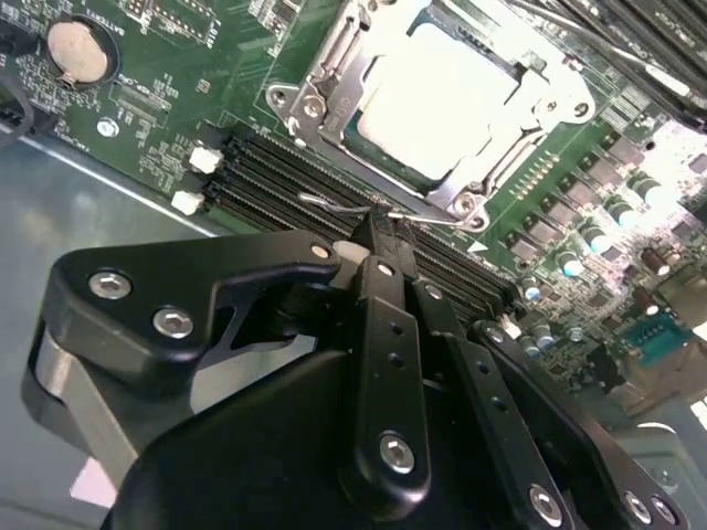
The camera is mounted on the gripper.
### Please report the distance between the lens and the spot at (x=667, y=351). Reply in plain English.
Around 8 in.

### Has the spot at (x=317, y=159) got more than 10 in of space between it and the camera?
nope

### The spot at (x=198, y=99) is how far from the camera? Reply in plain English.
Depth: 6 in.

### Where along the depth axis is the spot at (x=676, y=208), counting from the camera? Reply in plain English.
Around 7 in.

### Let me check the distance from the spot at (x=667, y=351) to the spot at (x=320, y=423). Reply in plain English.
I get 8 in.

### depth from camera for the spot at (x=582, y=356)
Reply in plain English.
I'd say 9 in.

